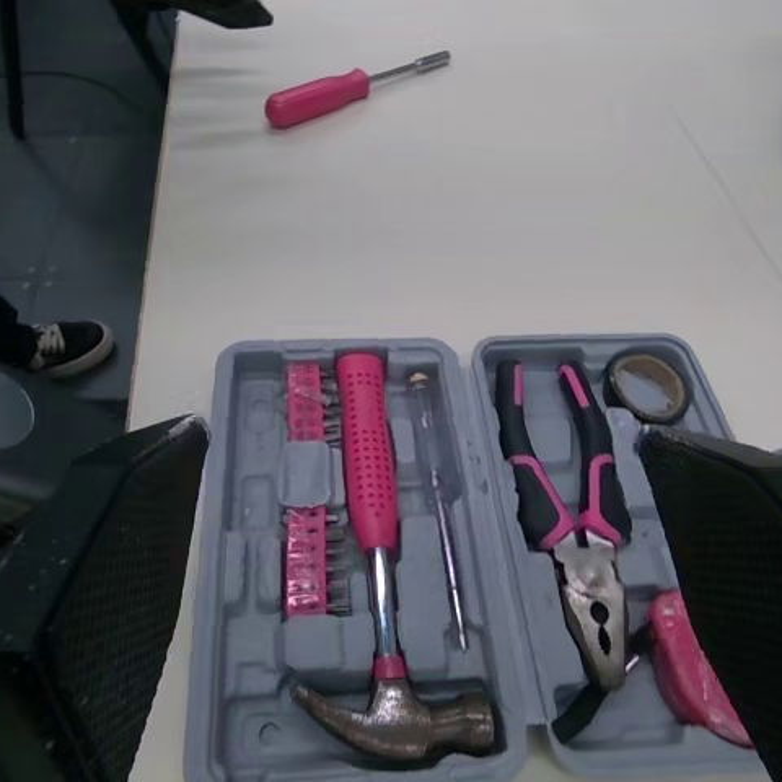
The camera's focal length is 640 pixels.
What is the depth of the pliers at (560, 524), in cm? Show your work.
Real size ≈ 4.8 cm
Edges: (523, 533), (626, 509)
Apparent size = √((626 - 523)² + (533 - 509)²) = 106 px
Depth = focal length × real size / apparent size = 640 × 4.8 / 106 = 29.0 cm
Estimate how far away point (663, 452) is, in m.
0.095
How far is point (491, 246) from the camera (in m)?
0.393
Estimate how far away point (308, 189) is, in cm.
41.7
